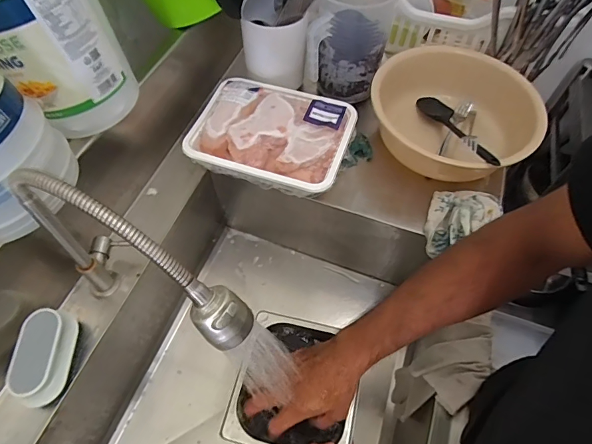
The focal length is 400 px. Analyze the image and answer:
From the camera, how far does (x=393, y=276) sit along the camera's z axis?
77.8 cm

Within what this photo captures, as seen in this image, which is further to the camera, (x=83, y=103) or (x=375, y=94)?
(x=375, y=94)

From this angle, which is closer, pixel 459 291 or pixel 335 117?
pixel 459 291

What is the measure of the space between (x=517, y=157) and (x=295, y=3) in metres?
0.41

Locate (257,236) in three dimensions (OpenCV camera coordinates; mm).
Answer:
(-81, 31, 832)

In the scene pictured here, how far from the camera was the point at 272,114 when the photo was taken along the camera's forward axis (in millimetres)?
651

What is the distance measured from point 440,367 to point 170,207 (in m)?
0.47

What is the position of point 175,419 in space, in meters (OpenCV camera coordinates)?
(-0.203, 0.330, 0.670)

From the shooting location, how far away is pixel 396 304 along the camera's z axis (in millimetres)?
453

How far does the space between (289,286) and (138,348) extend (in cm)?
30.0

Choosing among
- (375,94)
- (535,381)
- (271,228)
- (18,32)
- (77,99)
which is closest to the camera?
(535,381)

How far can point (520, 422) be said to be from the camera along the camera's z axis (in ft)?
1.03

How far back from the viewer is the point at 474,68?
2.277 feet

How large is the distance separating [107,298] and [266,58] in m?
0.47

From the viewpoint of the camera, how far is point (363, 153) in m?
0.70

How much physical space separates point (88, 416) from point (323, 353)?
356 mm

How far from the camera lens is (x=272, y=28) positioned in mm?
636

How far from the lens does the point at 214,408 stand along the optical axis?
67.1cm

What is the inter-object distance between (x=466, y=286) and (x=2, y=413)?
55.4 cm

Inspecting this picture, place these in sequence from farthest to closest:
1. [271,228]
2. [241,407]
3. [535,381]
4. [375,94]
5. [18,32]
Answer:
1. [271,228]
2. [375,94]
3. [241,407]
4. [18,32]
5. [535,381]

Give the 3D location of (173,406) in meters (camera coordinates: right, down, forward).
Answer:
(-0.209, 0.313, 0.677)

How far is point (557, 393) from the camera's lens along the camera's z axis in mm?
281

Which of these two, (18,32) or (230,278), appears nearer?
(18,32)
